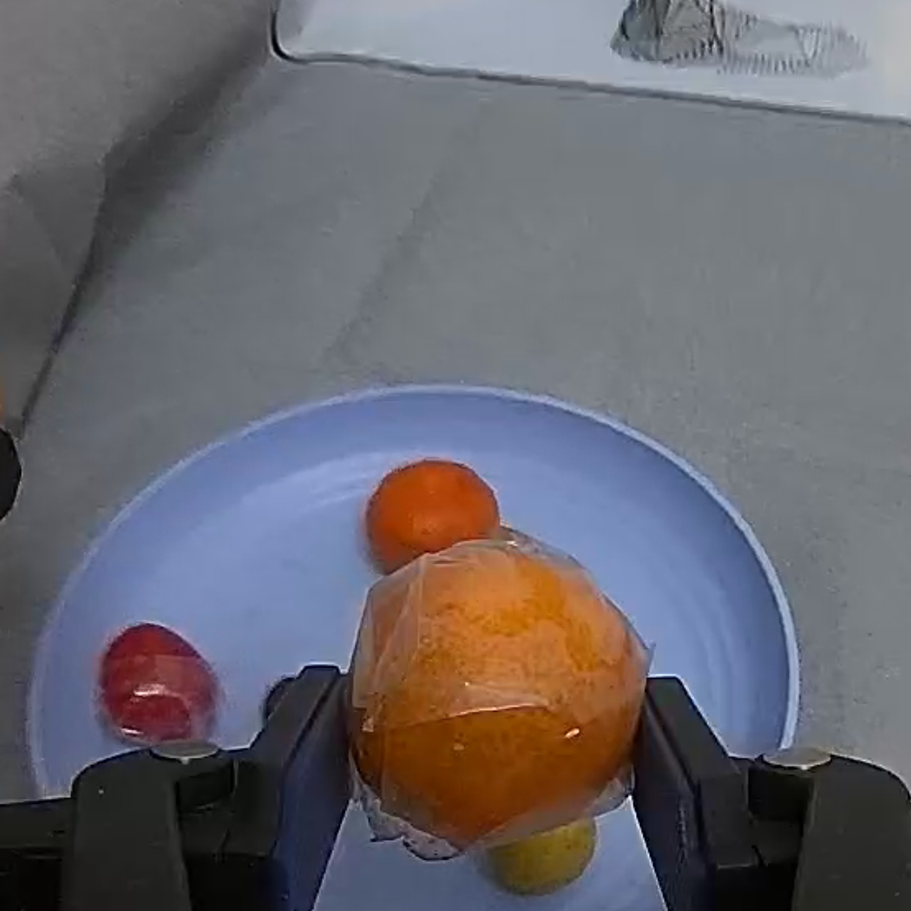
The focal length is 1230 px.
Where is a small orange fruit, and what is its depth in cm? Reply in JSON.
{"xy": [426, 508], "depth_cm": 34.2}
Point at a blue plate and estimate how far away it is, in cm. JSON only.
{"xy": [244, 554], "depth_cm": 35.9}
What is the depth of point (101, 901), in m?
0.07
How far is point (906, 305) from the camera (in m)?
0.43
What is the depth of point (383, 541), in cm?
34.7
